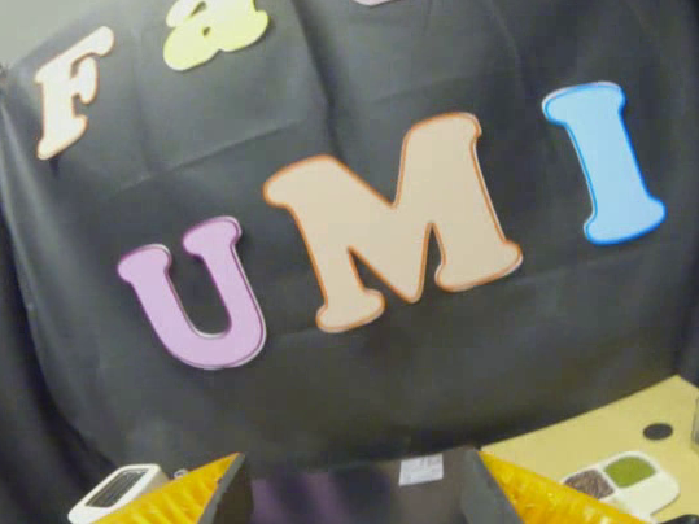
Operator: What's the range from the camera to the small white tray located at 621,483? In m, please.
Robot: Depth: 0.428m.
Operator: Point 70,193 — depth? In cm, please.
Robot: Around 76.6cm.
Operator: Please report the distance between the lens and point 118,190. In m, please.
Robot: The depth is 0.743m.
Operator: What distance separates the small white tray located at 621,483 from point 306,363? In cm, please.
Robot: Best guess: 57.2cm.
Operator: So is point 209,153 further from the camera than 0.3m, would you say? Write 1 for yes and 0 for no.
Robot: 1
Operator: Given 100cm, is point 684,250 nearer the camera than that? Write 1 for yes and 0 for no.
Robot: 1
